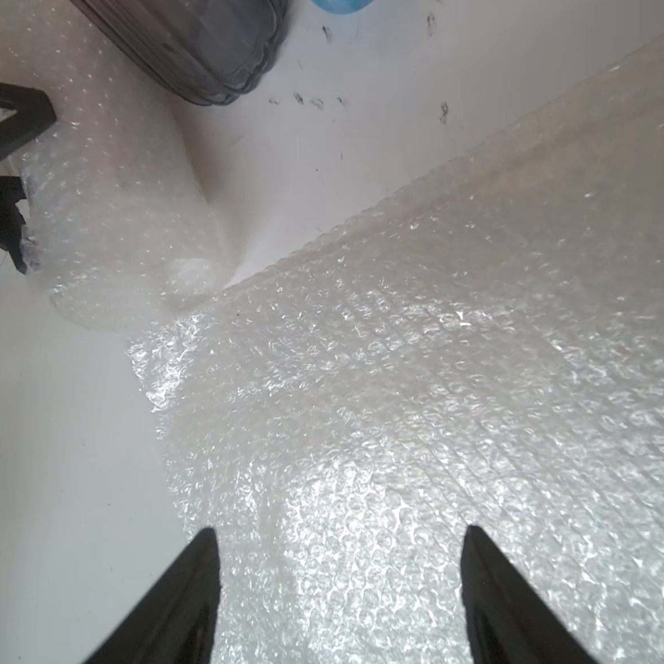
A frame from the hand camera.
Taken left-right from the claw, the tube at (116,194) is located 4.6 inches left.
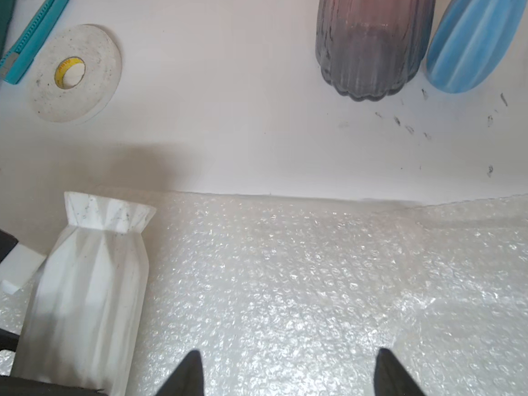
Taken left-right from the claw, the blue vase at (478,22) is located 5.5 inches right.
